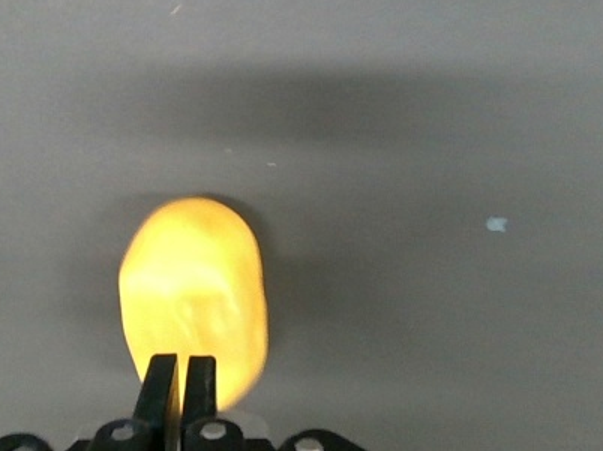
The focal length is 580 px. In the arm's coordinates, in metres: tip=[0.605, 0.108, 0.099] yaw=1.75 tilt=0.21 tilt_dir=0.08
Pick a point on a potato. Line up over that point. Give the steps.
Potato: pixel (194, 297)
Spot straight below the gripper: (194, 333)
Error right in the picture ≈ 0.000 m
Error up in the picture ≈ 0.012 m
Picture right, in the arm's axes = (cos(yaw), sin(yaw)) = (cos(1.75), sin(1.75)) = (-0.178, 0.984)
Picture up, in the arm's axes = (-sin(yaw), cos(yaw)) = (-0.984, -0.178)
Move = error right × picture right + error up × picture up = 0.000 × (-0.178, 0.984) + 0.012 × (-0.984, -0.178) = (-0.012, -0.002) m
Target = tip + move = (0.605, 0.108) + (-0.012, -0.002) = (0.593, 0.106) m
Distance to move = √((-0.012)² + (-0.002)²) = 0.012 m
Already lined up (within 0.02 m)? 0.012 < 0.02, so yes
